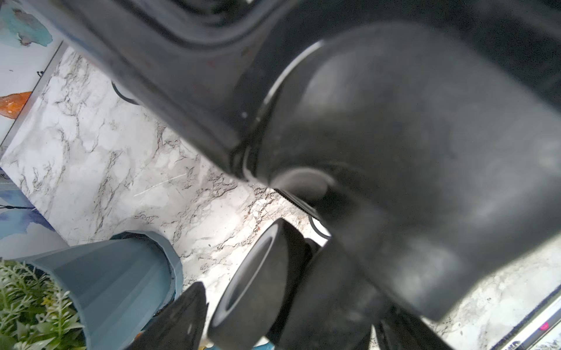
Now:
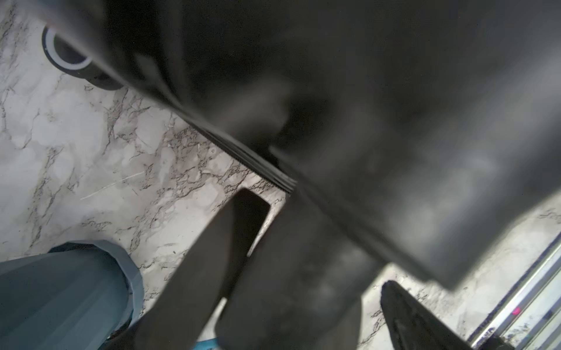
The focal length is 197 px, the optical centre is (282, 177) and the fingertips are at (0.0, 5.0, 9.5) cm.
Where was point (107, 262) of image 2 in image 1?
[156, 250]
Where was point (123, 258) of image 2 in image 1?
[168, 248]
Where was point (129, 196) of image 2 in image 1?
[173, 194]
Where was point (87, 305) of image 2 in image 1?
[142, 285]
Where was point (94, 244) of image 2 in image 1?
[146, 234]
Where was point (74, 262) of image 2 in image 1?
[131, 249]
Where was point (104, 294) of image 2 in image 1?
[152, 279]
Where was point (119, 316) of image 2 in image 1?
[163, 297]
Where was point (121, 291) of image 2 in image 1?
[165, 276]
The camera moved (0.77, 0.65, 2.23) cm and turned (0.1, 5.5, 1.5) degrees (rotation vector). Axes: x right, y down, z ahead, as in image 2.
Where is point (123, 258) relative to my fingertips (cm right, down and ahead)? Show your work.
Same point in image 1: (168, 248)
Lens distortion: small
Without the rotation = (168, 248) rotated by (-0.1, -5.5, -1.5) degrees = (143, 256)
Shift in x = 143 − 123 = 20 px
Pixels from centre = 143 − 282 = -139 px
Depth = (focal length × move right − pixels from centre × move ahead) ÷ shift = (197 × 0.77 − (-139) × 2.23) ÷ 20 = (151.69 − (-309.97)) ÷ 20 = 461.66 ÷ 20 = 23.1 cm
Right of the camera ≈ -18.7 cm
Down from the camera ≈ 8.9 cm
Offset = (right, down, depth) − fingertips = (-18.7, 8.9, 23.1) − (0.0, 5.0, 9.5) = (-18.7, 3.9, 13.6) cm
Would closing now pinch that exact spot? no
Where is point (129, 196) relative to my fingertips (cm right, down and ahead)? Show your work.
Same point in image 1: (173, 194)
Lens distortion: small
Without the rotation = (173, 194) rotated by (-0.1, -5.5, -1.5) degrees = (147, 199)
Shift in x = 147 − 129 = 18 px
Pixels from centre = 147 − 282 = -135 px
Depth = (focal length × move right − pixels from centre × move ahead) ÷ shift = (197 × 0.77 − (-135) × 2.23) ÷ 18 = (151.69 − (-301.05)) ÷ 18 = 452.74 ÷ 18 = 25.2 cm
Right of the camera ≈ -19.7 cm
Down from the camera ≈ 2.2 cm
Offset = (right, down, depth) − fingertips = (-19.7, 2.2, 25.2) − (0.0, 5.0, 9.5) = (-19.7, -2.8, 15.7) cm
Would closing now pinch that exact spot? no
